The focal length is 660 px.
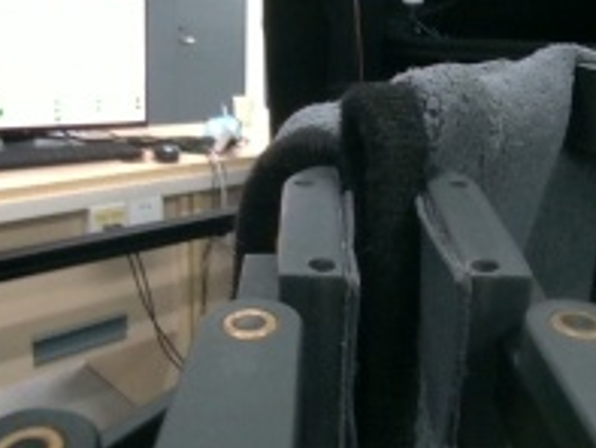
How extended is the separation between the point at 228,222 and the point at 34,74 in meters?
0.702

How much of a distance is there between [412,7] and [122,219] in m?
0.753

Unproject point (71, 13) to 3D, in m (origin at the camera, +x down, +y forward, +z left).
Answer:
(-0.509, 1.567, 0.549)

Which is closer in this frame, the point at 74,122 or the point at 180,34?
the point at 74,122

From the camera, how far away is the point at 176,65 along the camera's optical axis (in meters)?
5.146

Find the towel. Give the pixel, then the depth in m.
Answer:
[394,261], 0.087 m

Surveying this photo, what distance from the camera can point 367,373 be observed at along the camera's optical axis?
91mm

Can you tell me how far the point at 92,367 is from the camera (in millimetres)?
2073

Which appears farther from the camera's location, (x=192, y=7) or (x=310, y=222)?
(x=192, y=7)

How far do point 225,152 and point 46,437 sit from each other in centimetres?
162.8

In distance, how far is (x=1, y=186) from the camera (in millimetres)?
1279

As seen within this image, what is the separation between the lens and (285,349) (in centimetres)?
6.1

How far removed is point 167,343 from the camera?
1.595 metres

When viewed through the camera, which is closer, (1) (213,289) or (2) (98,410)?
(1) (213,289)

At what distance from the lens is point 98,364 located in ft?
6.707

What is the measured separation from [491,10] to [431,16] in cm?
13.1

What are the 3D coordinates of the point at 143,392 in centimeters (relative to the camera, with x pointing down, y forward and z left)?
(46.3, 185.4, 42.7)

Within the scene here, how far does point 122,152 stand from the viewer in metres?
1.577
